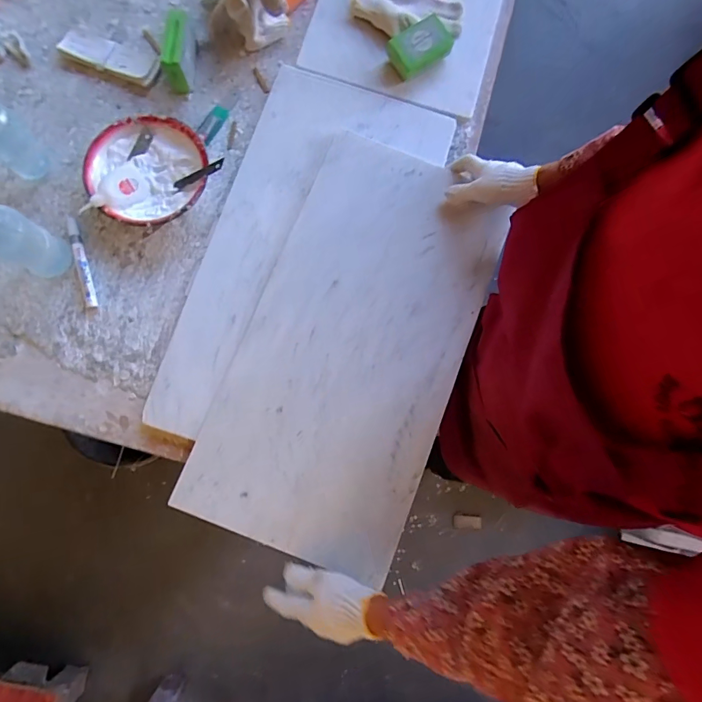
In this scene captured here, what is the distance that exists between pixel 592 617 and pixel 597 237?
10.10 inches

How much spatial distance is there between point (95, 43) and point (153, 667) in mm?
1626

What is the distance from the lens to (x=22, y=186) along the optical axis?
0.623m

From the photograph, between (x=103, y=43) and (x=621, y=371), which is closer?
(x=621, y=371)

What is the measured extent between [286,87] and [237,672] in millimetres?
1566

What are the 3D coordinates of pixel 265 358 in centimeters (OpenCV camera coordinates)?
(-12.2, 1.1, 56.5)

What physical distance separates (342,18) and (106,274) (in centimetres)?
59.5

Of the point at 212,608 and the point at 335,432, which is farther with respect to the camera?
the point at 212,608

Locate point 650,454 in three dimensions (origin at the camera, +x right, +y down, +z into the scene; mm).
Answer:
(166, 57, 219)

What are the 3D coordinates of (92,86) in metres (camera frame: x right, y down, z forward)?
(-0.433, -0.443, 0.662)

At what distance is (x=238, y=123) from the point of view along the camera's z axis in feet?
2.154

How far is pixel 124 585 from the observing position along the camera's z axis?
1.235 metres

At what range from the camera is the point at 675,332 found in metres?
0.205

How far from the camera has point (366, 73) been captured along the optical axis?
26.45 inches

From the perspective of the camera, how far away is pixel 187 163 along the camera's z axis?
0.610 meters

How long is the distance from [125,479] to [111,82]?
1.207m

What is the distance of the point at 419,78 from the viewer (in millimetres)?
673

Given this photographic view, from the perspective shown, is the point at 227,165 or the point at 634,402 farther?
the point at 227,165

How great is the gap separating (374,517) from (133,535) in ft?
3.709

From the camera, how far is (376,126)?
2.144 feet

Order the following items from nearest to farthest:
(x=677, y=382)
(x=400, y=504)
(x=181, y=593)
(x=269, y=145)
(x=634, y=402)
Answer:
(x=677, y=382)
(x=634, y=402)
(x=400, y=504)
(x=269, y=145)
(x=181, y=593)

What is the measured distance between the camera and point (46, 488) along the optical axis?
4.317 feet

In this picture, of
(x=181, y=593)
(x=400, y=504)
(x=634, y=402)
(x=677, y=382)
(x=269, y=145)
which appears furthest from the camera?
(x=181, y=593)
